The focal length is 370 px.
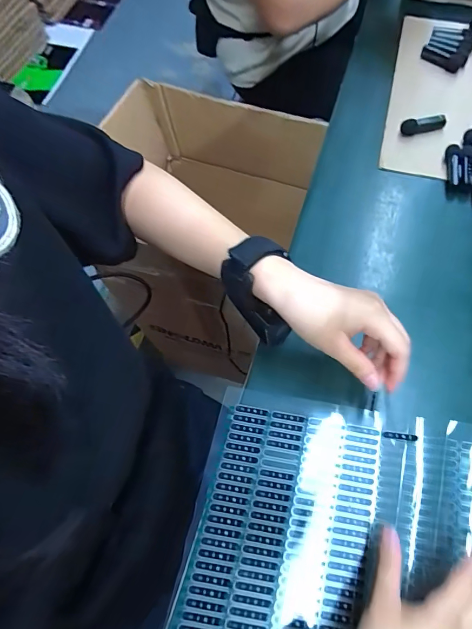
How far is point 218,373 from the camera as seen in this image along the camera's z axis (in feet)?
3.27

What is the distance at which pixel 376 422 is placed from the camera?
332 millimetres

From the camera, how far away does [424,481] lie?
297 millimetres

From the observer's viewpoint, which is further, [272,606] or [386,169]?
[386,169]

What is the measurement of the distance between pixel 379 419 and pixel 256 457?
4.85 inches

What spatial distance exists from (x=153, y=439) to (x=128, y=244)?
18.5cm

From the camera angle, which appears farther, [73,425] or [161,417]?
[161,417]

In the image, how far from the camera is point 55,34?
6.989ft

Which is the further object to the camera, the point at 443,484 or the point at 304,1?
the point at 304,1

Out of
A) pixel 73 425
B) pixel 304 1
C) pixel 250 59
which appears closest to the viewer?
pixel 73 425

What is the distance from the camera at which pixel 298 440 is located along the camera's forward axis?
0.34 meters

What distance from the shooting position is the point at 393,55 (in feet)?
2.03

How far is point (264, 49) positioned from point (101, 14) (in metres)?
1.94

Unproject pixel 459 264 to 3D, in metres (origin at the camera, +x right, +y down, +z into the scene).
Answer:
(0.266, -0.058, 0.400)

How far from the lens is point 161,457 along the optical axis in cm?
37.6

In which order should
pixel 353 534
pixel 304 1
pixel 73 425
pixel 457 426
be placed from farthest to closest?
pixel 304 1 > pixel 353 534 > pixel 457 426 > pixel 73 425

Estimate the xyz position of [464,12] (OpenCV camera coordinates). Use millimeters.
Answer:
(391, -509, 604)

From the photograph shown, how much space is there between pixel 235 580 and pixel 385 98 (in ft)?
2.12

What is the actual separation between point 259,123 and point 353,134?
219 millimetres

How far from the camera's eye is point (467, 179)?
437 mm

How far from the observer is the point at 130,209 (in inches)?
13.63

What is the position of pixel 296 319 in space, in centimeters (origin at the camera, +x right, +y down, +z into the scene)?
(4.8, 0.6, 27.5)

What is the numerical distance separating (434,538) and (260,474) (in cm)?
16.1
